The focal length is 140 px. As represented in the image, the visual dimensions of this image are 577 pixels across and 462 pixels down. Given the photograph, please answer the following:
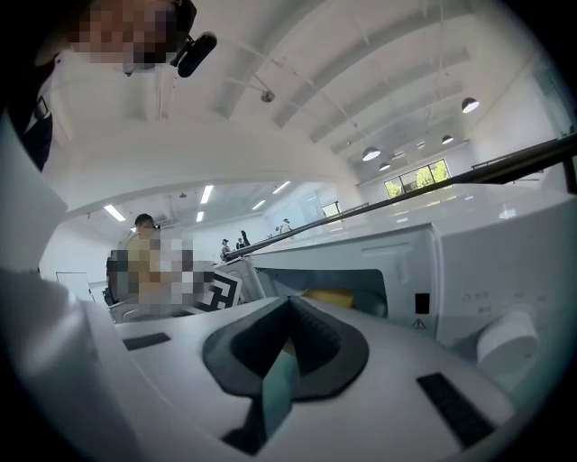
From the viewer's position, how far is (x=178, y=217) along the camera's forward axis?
4550 mm

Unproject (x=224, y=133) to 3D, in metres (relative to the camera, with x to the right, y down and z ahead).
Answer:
(-1.294, -1.869, 2.186)

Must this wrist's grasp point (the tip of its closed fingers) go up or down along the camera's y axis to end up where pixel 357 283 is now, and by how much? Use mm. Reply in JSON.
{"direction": "down", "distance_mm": 110}

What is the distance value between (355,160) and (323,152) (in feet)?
5.22

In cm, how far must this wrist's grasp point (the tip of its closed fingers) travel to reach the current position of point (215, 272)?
10.3

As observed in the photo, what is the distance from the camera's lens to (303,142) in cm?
371.0

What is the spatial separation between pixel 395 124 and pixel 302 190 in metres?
4.25

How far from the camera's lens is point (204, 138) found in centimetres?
193.5

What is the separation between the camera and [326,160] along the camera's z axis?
4334mm

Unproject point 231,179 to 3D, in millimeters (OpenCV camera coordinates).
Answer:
(-1040, -889, 2211)

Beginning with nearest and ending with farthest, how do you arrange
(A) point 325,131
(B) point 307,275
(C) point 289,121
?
(B) point 307,275 → (C) point 289,121 → (A) point 325,131

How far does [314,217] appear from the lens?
204.01 inches

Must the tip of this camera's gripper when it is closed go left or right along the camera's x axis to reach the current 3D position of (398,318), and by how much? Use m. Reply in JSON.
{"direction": "right", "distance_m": 0.111}

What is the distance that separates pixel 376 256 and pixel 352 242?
2.5 cm

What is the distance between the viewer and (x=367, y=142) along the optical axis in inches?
159.98

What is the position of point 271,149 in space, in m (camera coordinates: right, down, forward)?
(-0.430, -1.886, 2.915)

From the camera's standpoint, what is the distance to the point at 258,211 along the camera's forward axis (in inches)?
223.36

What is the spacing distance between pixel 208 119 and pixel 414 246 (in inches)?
128.29

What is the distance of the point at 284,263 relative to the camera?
0.693 feet

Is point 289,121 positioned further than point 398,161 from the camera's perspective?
No

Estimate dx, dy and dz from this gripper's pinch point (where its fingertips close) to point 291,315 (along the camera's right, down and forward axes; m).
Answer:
(0.008, 0.015, -0.009)

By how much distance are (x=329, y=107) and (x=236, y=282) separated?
4.26 metres

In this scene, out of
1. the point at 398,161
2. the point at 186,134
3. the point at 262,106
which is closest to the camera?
the point at 186,134

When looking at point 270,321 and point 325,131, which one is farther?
point 325,131

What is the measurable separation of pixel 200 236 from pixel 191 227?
0.53 meters

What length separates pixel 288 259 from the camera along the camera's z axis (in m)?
0.20

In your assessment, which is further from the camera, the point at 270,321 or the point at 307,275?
the point at 307,275
